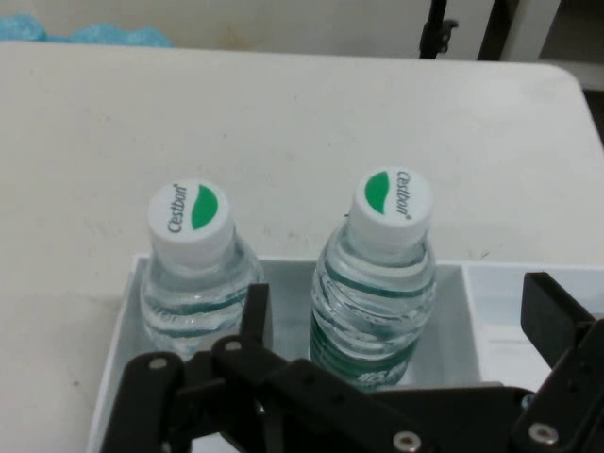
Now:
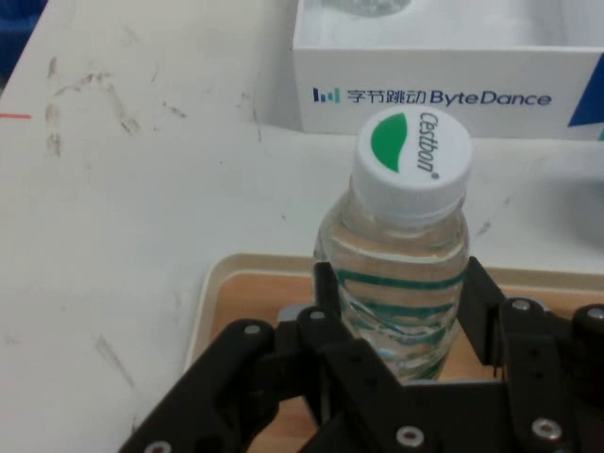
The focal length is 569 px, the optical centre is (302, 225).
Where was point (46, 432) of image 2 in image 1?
out of view
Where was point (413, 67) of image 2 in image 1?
out of view
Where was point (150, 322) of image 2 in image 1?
out of view
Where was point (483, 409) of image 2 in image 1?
on the gripper
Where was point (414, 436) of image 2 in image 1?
on the gripper
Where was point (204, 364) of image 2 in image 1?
on the gripper
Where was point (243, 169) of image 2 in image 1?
out of view
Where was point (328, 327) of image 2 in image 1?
on the gripper
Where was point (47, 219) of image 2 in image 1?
out of view
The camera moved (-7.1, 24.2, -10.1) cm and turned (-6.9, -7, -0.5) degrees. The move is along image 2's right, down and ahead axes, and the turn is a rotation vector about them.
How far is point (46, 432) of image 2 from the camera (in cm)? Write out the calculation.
Match in image 1: out of view, so can't triangulate
Depth ≈ 33.2 cm
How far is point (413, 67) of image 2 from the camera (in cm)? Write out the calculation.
Match in image 1: out of view, so can't triangulate
Depth ≈ 37.3 cm
